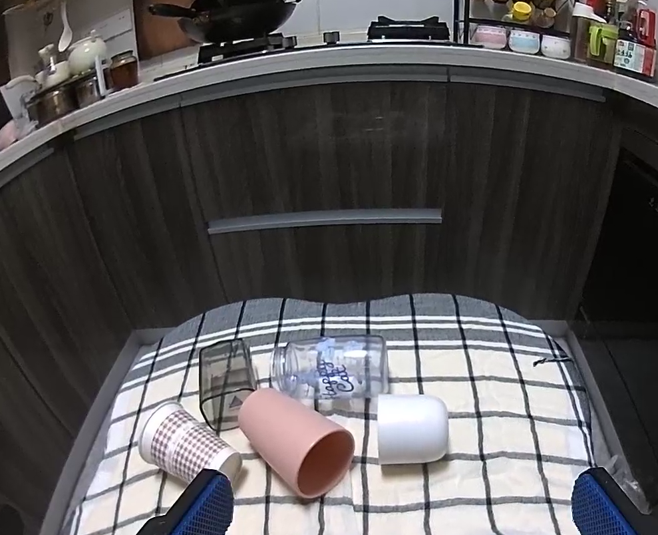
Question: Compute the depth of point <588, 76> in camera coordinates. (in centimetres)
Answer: 68.4 cm.

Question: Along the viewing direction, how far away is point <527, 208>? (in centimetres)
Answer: 89.6 cm.

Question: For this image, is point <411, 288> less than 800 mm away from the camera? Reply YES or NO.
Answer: NO.

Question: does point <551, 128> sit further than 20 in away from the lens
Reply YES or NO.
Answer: YES.

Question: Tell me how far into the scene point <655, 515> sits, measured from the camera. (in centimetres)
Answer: 47.9 cm.

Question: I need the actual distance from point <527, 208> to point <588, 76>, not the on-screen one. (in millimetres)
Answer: 361 mm.

